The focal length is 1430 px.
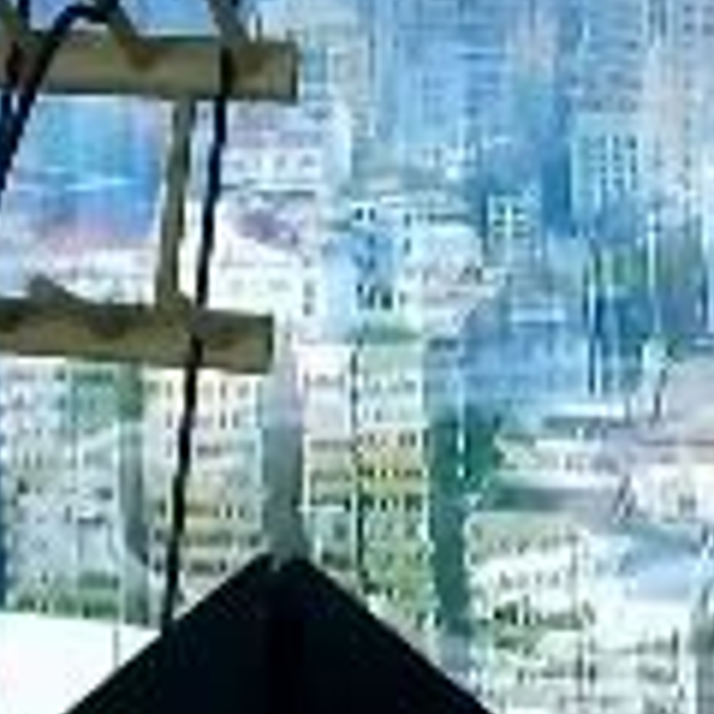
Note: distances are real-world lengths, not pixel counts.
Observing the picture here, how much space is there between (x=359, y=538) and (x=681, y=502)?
106 millimetres

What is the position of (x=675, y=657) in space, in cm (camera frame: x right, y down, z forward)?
(10.2, 9.7, 46.7)

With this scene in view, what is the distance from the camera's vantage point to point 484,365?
1.600 feet

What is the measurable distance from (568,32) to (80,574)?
0.25 metres

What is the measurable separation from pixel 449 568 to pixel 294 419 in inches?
2.86

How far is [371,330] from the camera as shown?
49.4 centimetres

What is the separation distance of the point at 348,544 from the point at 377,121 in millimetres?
148

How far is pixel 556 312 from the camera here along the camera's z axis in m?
0.49

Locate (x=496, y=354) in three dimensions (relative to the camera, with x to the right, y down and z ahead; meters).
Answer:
(0.047, -0.001, 0.488)

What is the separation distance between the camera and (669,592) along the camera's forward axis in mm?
471

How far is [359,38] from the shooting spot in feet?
1.67

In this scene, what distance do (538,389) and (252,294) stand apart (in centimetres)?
10.4

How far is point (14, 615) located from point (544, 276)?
0.714 ft

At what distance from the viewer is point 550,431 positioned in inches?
18.94

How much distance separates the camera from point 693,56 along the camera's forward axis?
49.5 centimetres

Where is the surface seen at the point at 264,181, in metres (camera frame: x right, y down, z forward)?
(-0.033, -0.062, 0.505)

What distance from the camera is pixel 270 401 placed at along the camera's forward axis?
495 mm

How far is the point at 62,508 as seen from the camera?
49.7 cm
